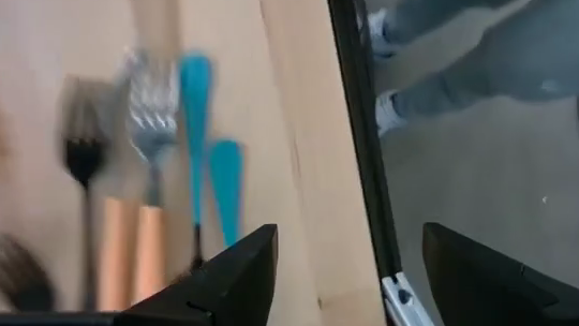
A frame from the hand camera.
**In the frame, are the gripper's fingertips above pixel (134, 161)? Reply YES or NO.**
NO.

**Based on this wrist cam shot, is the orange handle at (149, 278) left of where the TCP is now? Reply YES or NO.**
YES

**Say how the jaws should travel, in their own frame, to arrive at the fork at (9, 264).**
Using the gripper's own axes, the move from the fingertips to the fork at (9, 264) is 19.3 centimetres to the left, 6.0 centimetres down and 7.5 centimetres forward.

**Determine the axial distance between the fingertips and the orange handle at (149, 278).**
8.5 centimetres along the approach axis.

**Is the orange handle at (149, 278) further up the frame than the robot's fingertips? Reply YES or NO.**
NO.

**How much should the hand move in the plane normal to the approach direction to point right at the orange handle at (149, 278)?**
It's 11.8 centimetres to the left and 7.6 centimetres down in the gripper's frame.

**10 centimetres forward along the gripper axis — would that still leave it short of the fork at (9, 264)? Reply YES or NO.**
NO

